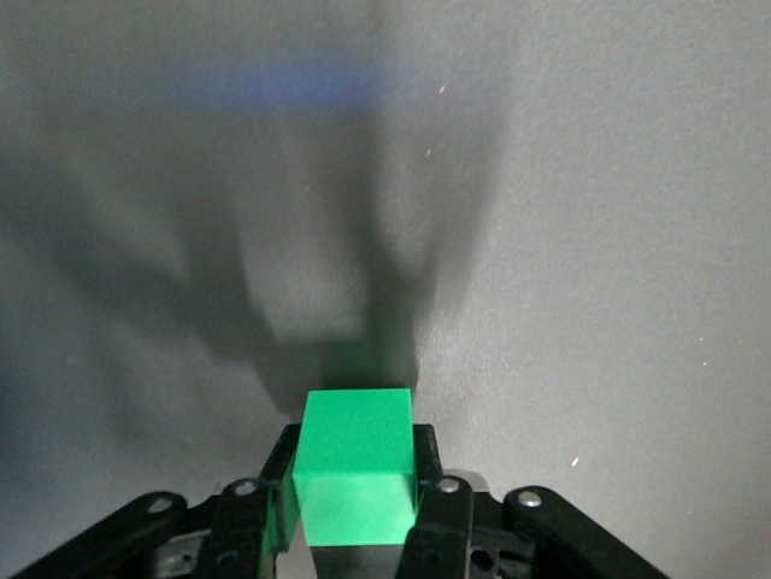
> Not the length, the width: how wide is the green cube? I need it in metres. Reply in plain English.
The physical width of the green cube comes out to 0.032 m.
> What is the longest dimension of the green cube? I need it in metres. Reply in plain English.
Taking its longest dimension, the green cube measures about 0.045 m.
> How far off is the green cube from whoever took this picture? I need it in metres. Reply in plain English.
The z-distance from the camera to the green cube is 0.128 m.
